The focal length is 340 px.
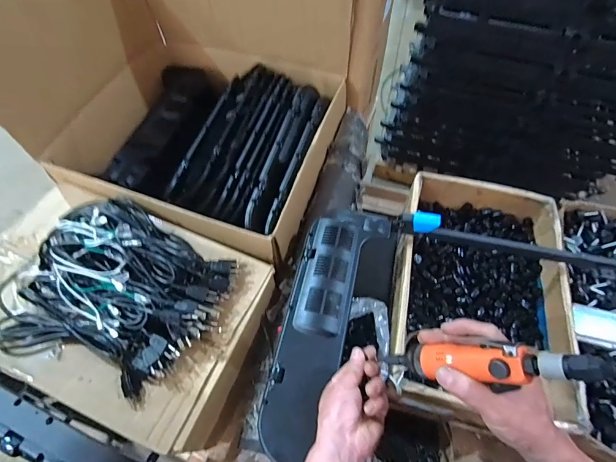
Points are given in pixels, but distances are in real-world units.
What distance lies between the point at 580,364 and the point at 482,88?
5.340 ft

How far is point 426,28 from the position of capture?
51.45 inches

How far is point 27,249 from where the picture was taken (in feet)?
2.32

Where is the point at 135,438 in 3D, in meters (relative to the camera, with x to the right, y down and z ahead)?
(-0.261, 0.316, 0.530)

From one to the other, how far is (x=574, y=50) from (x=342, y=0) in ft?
3.27

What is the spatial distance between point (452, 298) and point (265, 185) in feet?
1.78

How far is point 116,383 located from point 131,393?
0.04m

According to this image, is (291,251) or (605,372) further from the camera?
(291,251)

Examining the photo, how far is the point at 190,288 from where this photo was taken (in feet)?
2.02

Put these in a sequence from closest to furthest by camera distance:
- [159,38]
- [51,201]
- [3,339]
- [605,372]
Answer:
1. [605,372]
2. [3,339]
3. [51,201]
4. [159,38]

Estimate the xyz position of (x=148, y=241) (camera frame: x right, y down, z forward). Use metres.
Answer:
(-0.290, 0.020, 0.636)

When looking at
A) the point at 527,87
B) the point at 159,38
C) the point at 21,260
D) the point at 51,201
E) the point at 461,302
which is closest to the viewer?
the point at 21,260

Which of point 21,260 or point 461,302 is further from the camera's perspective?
point 461,302

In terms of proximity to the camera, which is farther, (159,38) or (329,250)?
(159,38)

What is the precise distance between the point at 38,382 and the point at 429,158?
1891mm

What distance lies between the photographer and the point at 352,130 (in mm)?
961

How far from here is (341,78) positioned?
3.059ft

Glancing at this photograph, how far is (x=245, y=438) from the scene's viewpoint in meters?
0.59

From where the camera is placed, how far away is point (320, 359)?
0.60 m

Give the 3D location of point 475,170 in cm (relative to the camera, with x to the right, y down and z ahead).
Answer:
(88.7, -31.9, 180.8)

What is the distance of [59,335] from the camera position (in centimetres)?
62.2

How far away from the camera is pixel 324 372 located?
0.58 metres

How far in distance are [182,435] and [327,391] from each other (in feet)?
0.79
